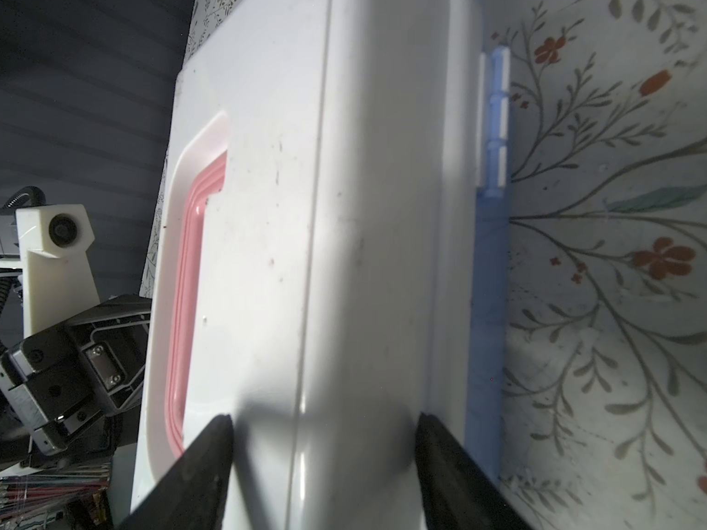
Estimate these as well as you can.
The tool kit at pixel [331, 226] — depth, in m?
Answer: 0.075 m
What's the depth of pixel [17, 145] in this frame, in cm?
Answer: 45.7 cm
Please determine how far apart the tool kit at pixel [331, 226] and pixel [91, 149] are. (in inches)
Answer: 27.0 in
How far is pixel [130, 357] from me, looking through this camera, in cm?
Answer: 20.1 cm
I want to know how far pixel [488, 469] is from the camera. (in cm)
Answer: 16.1 cm
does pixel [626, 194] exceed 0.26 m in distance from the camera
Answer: No
